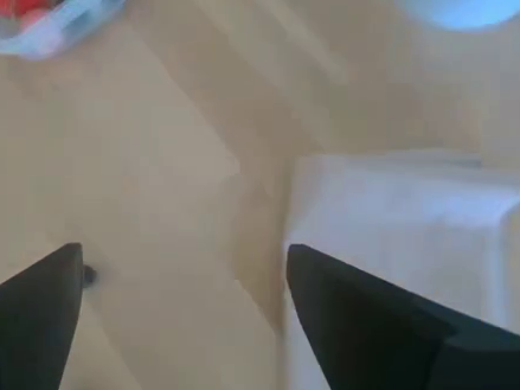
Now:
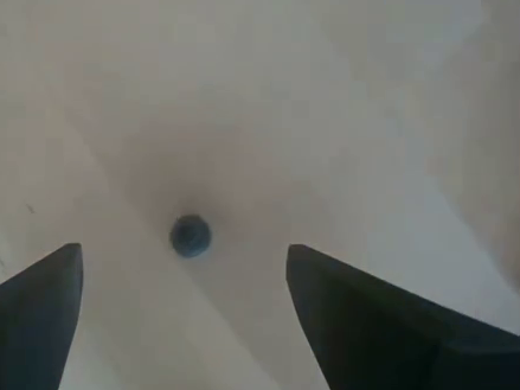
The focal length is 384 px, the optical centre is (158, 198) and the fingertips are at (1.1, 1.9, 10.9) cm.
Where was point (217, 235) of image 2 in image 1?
[103, 278]
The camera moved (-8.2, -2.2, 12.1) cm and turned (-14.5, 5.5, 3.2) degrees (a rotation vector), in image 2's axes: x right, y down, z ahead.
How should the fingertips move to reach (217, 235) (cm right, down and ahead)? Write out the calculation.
Same point in image 1: (103, 278)
Lens distortion: small
Without the rotation = (103, 278) rotated by (14.5, -5.5, -3.2) degrees = (68, 184)
Shift in x = 68 − 217 = -149 px
Pixels from centre = 68 − 158 = -90 px
Depth = (focal length × move right − pixels from centre × move ahead) ÷ shift = (384 × (-8.2) − (-90) × 12.1) ÷ (-149) = (-3148.8 − (-1089)) ÷ (-149) = -2059.8 ÷ (-149) = 13.8 cm
Right of the camera = (x − centre x) × depth ÷ focal length = (217 − 158) × 13.8 ÷ 384 = 2.1 cm
Down from the camera = (y − centre y) × depth ÷ focal length = (235 − 198) × 13.8 ÷ 384 = 1.3 cm
Offset = (right, down, depth) − fingertips = (2.1, 1.3, 13.8) − (1.1, 1.9, 10.9) = (1.0, -0.6, 2.9) cm
Between the fingers? no
